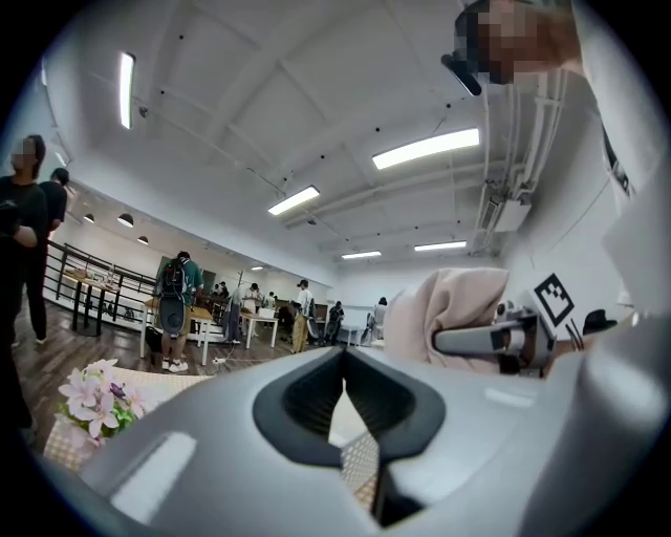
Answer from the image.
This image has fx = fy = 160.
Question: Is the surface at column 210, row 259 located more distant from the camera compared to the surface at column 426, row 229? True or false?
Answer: true

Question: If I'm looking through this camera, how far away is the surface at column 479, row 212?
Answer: ~6.8 ft

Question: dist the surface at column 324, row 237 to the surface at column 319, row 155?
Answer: ~8.4 ft

